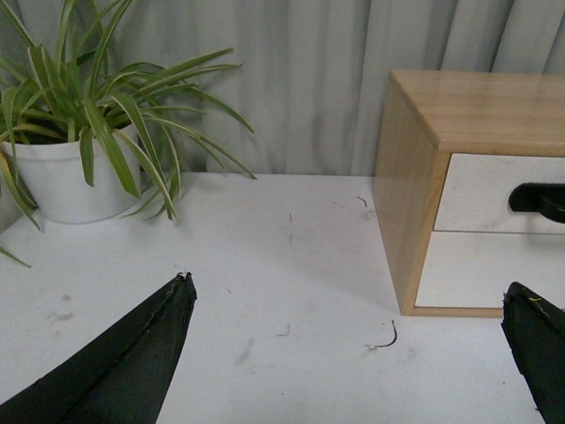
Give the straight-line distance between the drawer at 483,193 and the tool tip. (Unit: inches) 10.9 inches.
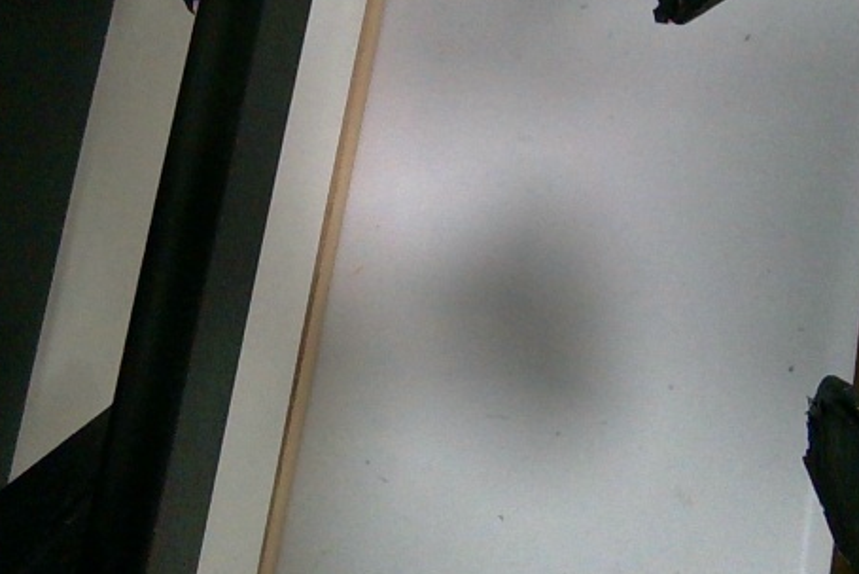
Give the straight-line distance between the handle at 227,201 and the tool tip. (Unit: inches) 1.9 inches.
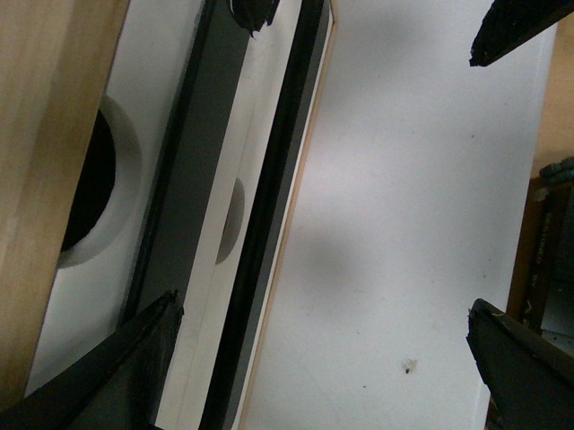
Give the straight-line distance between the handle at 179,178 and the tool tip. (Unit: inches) 2.0 inches.
